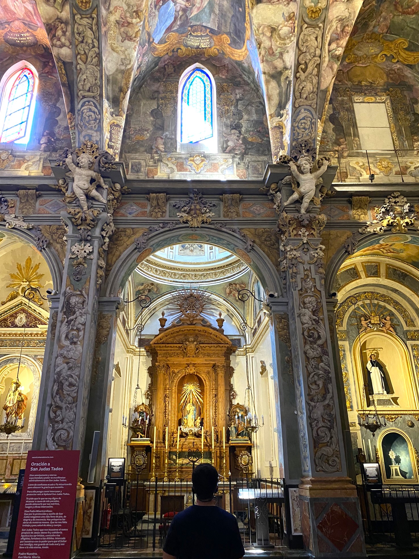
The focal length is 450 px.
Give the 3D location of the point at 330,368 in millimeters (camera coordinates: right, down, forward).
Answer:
(2160, 1596, 8092)

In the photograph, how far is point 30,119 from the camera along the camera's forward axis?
1115 cm

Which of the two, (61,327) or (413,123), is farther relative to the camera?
(413,123)

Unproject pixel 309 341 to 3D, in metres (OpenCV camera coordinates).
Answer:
(1.83, 1.13, 8.31)

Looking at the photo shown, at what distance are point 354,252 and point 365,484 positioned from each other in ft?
15.5

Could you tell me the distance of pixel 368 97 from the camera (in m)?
11.8

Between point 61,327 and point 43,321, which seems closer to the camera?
point 61,327

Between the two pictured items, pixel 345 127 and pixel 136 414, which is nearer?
pixel 345 127

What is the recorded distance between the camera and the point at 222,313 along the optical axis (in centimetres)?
1740

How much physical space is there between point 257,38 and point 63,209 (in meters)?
5.67

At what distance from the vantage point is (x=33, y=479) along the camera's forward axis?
18.3 ft

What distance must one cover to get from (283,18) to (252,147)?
281cm

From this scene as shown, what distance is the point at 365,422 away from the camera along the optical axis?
1172cm

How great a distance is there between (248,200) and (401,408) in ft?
23.3

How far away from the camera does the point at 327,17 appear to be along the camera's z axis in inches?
364

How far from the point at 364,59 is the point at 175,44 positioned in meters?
4.98

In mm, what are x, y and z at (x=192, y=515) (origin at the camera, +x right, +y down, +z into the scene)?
(-99, 1390, 2664)

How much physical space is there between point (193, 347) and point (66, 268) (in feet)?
26.9

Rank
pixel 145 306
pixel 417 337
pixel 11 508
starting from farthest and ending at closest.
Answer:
pixel 145 306, pixel 417 337, pixel 11 508

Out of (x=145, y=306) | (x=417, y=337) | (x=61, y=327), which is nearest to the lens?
(x=61, y=327)

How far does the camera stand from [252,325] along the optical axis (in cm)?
1615

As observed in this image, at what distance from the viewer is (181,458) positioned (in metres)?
14.8

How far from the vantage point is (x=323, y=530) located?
22.7ft
